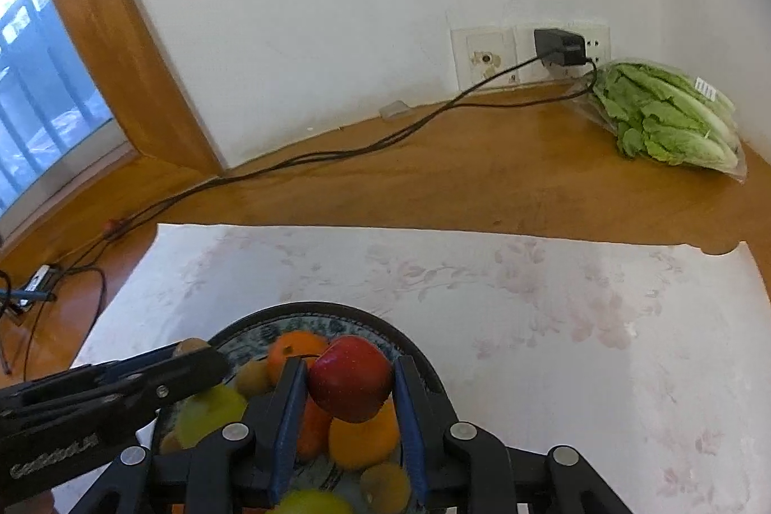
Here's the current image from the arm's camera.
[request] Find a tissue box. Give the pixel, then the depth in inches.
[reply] I can't answer that: there isn't a tissue box in the photo.
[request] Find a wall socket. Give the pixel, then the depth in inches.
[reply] [595, 35], 12.1 inches
